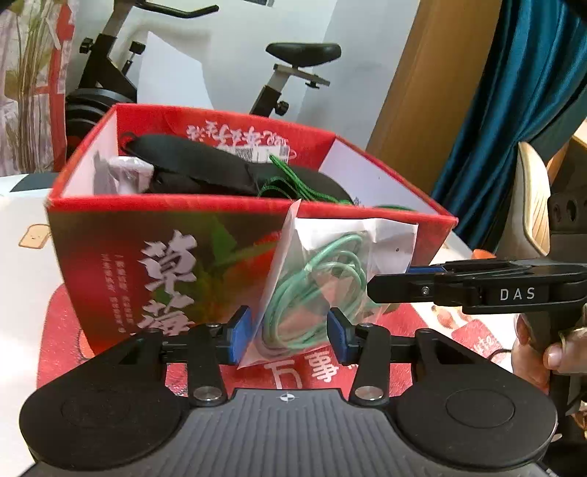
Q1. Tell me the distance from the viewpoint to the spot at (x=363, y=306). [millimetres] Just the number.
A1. 185

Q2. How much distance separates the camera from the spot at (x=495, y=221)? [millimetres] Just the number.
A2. 621

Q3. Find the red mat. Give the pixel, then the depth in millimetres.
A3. (x=330, y=371), 212 mm

